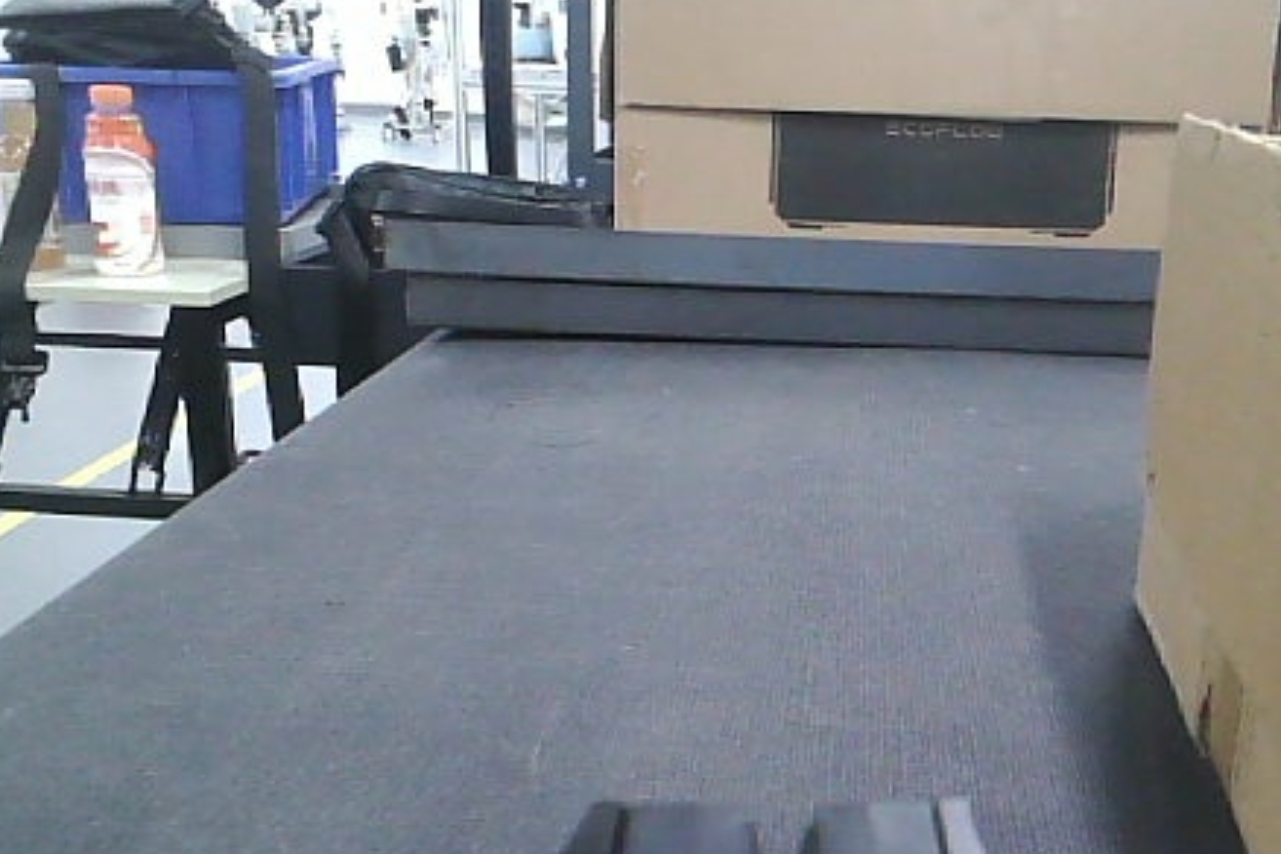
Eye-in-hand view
Input: Does the width of the black label panel exceed 4.6 centimetres?
Output: Yes.
Input: Which one is closer up, the blue bin or the black label panel? Tell me briefly.
Output: It's the black label panel.
Input: What would a ruler say the black label panel is, lengthwise? Tell me briefly.
Output: I make the black label panel about 23.2 centimetres.
Input: How much is the distance from the blue bin to the black label panel? Tell me briefly.
Output: approx 77.3 centimetres
